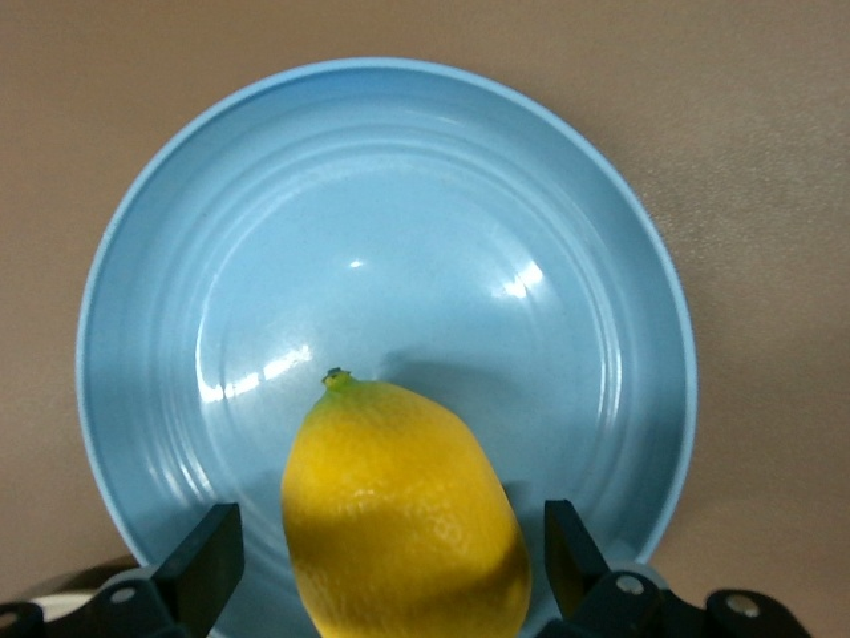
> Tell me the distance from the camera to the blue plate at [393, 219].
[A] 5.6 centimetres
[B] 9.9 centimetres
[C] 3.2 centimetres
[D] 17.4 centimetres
D
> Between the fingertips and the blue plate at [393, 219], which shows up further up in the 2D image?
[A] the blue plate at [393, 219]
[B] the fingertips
A
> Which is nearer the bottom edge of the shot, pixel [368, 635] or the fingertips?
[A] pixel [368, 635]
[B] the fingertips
A
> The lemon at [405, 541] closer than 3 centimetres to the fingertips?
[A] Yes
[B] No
B
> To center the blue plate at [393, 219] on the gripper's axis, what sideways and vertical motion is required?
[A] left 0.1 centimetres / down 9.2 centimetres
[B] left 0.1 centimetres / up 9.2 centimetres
B
